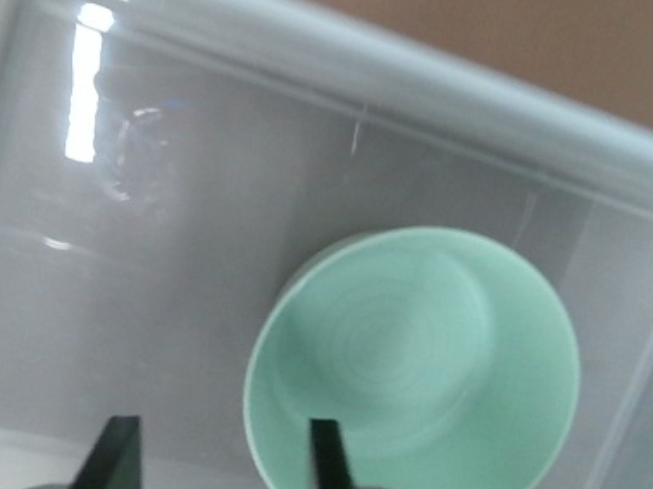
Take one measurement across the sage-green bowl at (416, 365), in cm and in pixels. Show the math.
Physical size ~ 11.5 cm
Edge pixels: (251, 363), (577, 392)
Size in pixels = sqrt((577 - 251)**2 + (392 - 363)**2) = 327 px
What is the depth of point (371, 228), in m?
0.252
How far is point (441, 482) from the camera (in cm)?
25.6
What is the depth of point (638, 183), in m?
0.256
